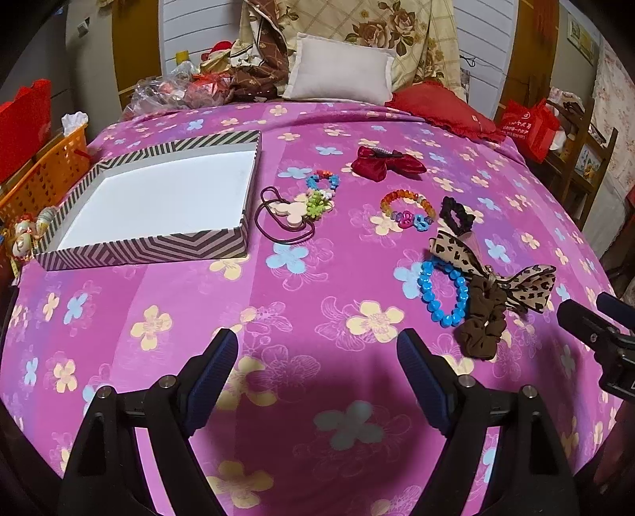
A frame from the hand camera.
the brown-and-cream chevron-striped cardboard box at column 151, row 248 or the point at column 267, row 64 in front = the brown-and-cream chevron-striped cardboard box at column 151, row 248
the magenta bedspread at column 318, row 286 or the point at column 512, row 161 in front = the magenta bedspread at column 318, row 286
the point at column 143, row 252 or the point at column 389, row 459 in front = the point at column 389, row 459
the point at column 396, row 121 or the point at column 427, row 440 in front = the point at column 427, row 440
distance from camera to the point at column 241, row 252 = 206 millimetres
